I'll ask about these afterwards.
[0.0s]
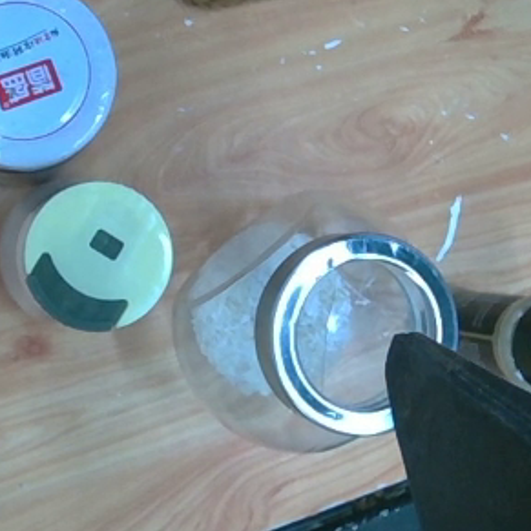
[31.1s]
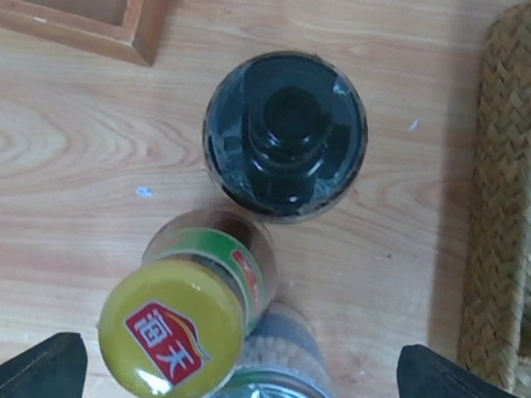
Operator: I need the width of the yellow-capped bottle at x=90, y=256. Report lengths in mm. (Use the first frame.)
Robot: 47
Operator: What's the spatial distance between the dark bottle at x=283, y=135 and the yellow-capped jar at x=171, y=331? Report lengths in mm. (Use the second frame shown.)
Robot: 90
